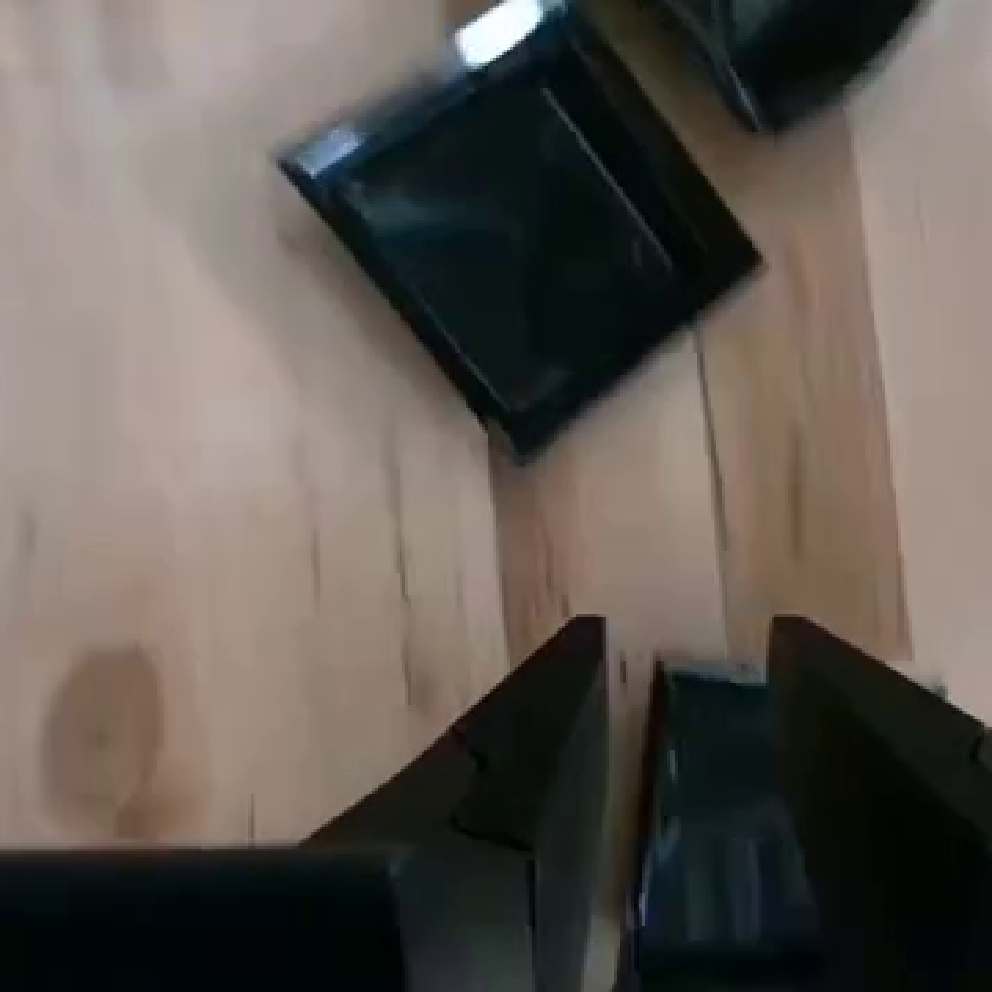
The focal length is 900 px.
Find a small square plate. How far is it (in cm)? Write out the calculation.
Position in the image: (519, 249)
Endpoints: (428, 74), (652, 354)
Apparent size = √((652 − 428)² + (354 − 74)²) = 359 px
Physical size ≈ 6.3 cm
Distance from the camera = focal length × physical size ÷ apparent size = 900 × 6.3 ÷ 359 = 15.8 cm
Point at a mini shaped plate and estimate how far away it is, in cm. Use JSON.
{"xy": [701, 800], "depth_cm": 16.1}
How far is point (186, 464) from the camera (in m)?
0.14
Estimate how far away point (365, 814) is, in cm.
6.2
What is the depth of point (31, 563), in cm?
13.7
